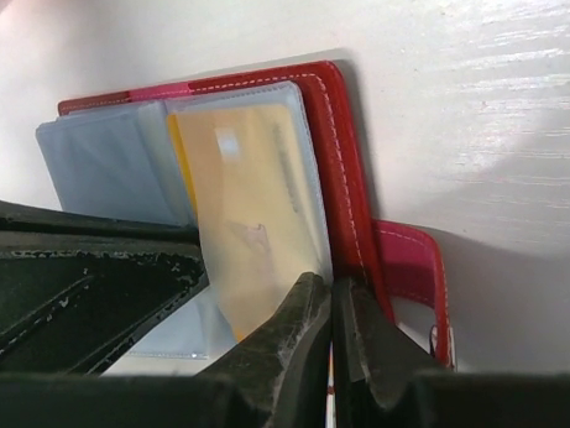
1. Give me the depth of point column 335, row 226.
14.4cm.
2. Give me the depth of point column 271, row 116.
14.3cm.
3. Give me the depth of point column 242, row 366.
8.2cm.
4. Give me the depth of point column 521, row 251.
11.3cm.
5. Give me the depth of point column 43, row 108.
26.1cm.
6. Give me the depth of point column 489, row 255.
11.9cm.
